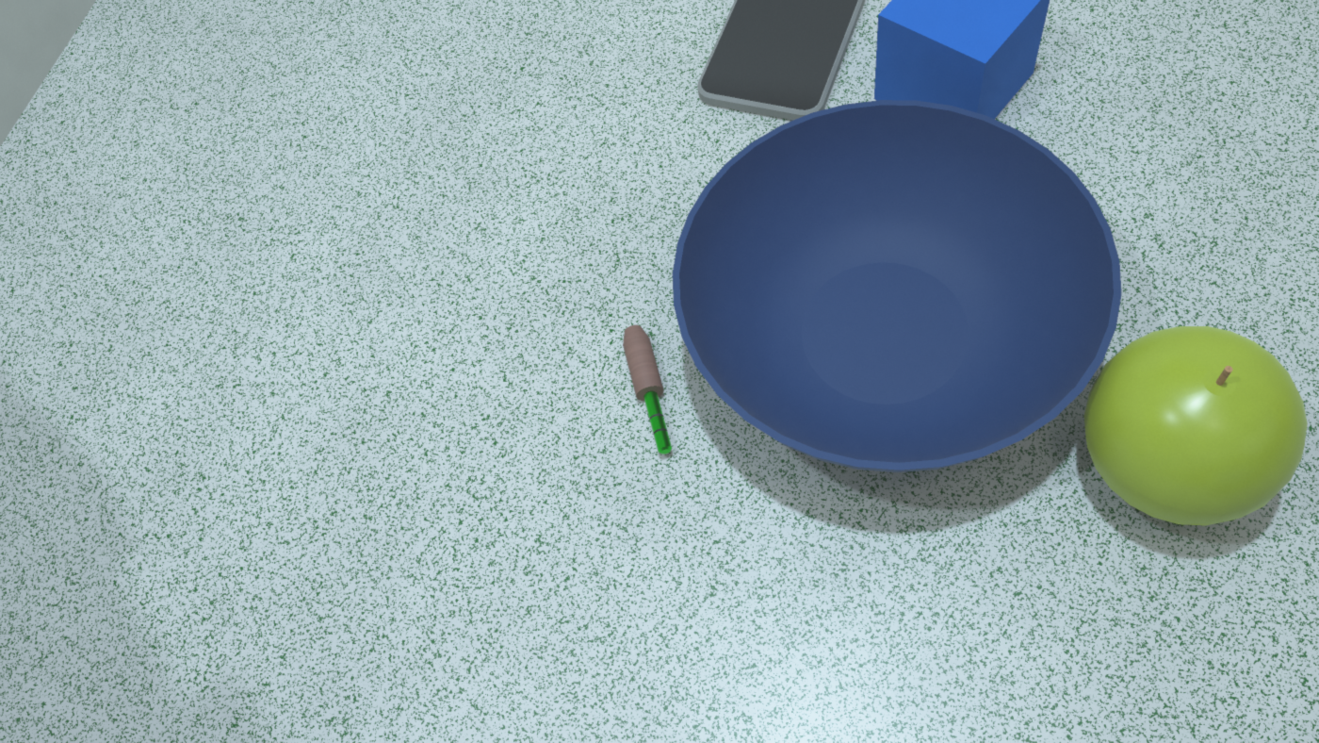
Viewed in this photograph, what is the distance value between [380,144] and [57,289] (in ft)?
0.611

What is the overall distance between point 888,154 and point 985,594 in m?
0.202

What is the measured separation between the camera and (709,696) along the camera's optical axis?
1.402 ft

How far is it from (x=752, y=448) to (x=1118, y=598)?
0.520 ft

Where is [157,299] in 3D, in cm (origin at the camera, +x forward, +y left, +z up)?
(56.2, 26.1, 3.7)

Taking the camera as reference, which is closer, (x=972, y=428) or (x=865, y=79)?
(x=972, y=428)

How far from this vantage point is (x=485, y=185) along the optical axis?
56.7cm

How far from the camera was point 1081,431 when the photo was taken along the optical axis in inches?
18.02

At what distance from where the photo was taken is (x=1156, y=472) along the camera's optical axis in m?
0.392

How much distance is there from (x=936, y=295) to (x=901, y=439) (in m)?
0.079

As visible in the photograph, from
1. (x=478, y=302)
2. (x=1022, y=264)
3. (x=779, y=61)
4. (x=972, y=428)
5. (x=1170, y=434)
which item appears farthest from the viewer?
(x=779, y=61)

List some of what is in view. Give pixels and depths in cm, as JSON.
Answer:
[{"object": "cube", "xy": [957, 51], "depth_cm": 49.1}]

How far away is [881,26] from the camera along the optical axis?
1.684 ft

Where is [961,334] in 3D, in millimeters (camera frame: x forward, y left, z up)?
(483, -135, 17)

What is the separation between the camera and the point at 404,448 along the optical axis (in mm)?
500

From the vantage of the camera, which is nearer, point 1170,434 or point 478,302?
point 1170,434

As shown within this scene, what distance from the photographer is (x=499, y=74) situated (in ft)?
1.983

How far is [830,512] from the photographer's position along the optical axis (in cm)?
45.6
